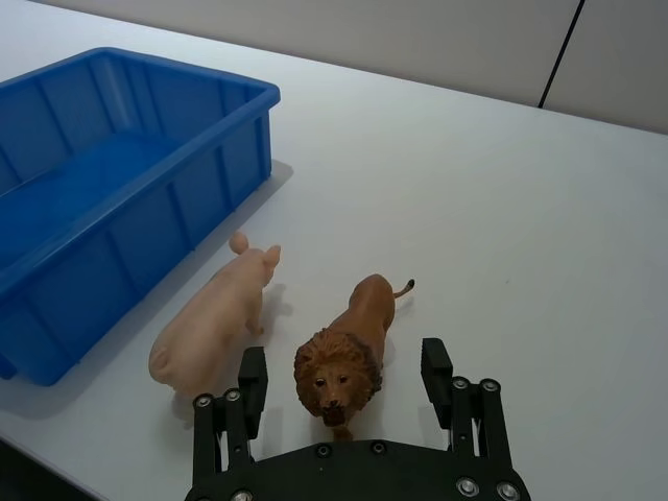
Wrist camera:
(1) Quick check: how far is the pig doll at [214, 325] from the tabletop at [502, 209]?
Solution: Close to 9.4 inches.
(2) Tell me: the pig doll at [214, 325] or the point at [363, 30], which is nearer the camera?
Solution: The pig doll at [214, 325] sits closer.
(3) i need the depth for the box at [224, 168]
Solution: 10.7 inches from the camera.
(4) distance camera the tabletop at [502, 209]
Solution: About 12.5 inches from the camera.
